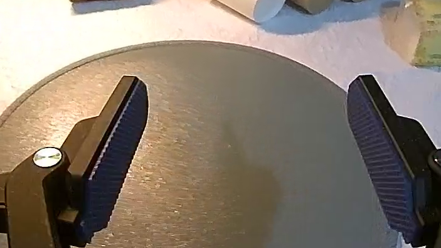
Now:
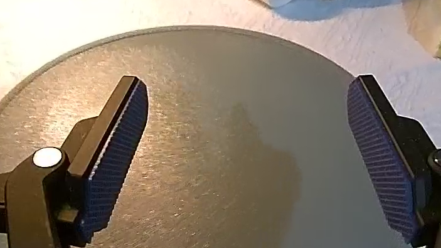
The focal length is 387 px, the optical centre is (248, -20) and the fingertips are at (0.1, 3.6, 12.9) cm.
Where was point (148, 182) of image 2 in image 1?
[147, 183]
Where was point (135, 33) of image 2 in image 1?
[128, 48]
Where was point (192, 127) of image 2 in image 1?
[186, 132]
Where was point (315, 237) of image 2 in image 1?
[306, 228]
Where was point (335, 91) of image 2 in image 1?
[318, 98]
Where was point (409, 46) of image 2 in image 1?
[386, 55]
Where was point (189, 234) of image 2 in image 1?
[188, 229]
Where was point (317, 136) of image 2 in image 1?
[303, 139]
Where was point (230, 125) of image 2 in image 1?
[222, 131]
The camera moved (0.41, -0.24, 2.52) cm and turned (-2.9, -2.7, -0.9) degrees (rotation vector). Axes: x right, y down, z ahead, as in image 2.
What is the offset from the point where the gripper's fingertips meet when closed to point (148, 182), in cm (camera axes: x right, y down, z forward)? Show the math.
Same point in image 1: (147, 183)
Lens distortion: too large to triangulate
Depth ≈ 21.6 cm
Right of the camera ≈ -6.3 cm
Down from the camera ≈ 12.8 cm
From the fingertips = (right, down, depth) − fingertips = (-6.3, 12.8, 21.6) − (0.1, 3.6, 12.9) = (-6.4, 9.2, 8.7) cm
Would closing now pinch that exact spot? no
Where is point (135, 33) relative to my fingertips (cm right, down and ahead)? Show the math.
Same point in image 1: (128, 48)
Lens distortion: too large to triangulate
Depth ≈ 35.2 cm
Right of the camera ≈ -10.7 cm
Down from the camera ≈ 5.0 cm
From the fingertips = (right, down, depth) − fingertips = (-10.7, 5.0, 35.2) − (0.1, 3.6, 12.9) = (-10.8, 1.4, 22.3) cm
Would closing now pinch that exact spot? no
